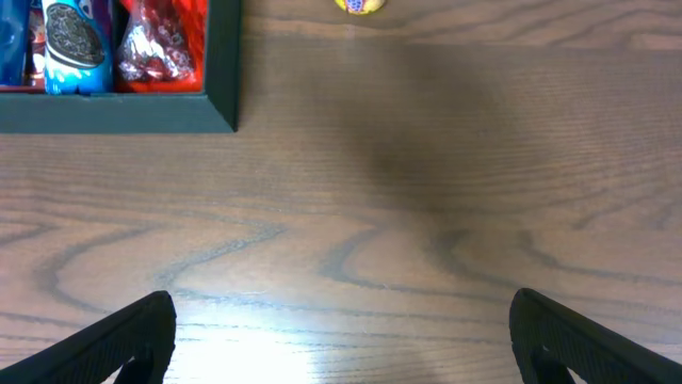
Prompt: Would you say the box at <199, 112> is less than 13 cm from the gripper's fingertips? Reply YES or NO.
Response: NO

Prompt: How far does the camera sit from the red pouch at <160, 57>?
Response: about 27.5 cm

Prompt: I'm aiming for the red pouch at <160, 57>: left or right from here?
Response: left

Prompt: Does the hand have to go higher or lower in its camera image to point at the red pouch at <160, 57>?
Response: up

